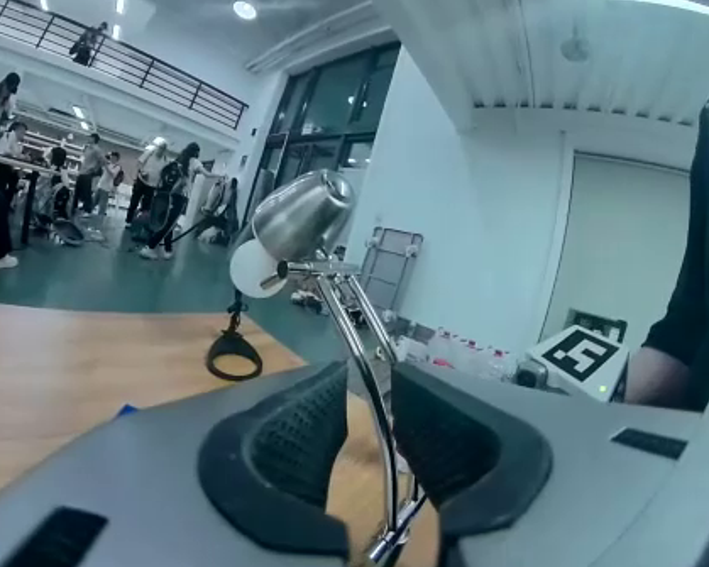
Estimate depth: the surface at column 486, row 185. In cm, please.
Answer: About 223.6 cm
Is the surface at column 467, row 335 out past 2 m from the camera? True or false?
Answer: True
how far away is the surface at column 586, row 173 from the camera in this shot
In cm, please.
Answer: About 174.6 cm
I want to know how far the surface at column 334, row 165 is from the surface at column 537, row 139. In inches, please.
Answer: About 115.3 in
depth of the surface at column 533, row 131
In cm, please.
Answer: About 192.1 cm
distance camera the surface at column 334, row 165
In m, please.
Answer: About 3.813 m
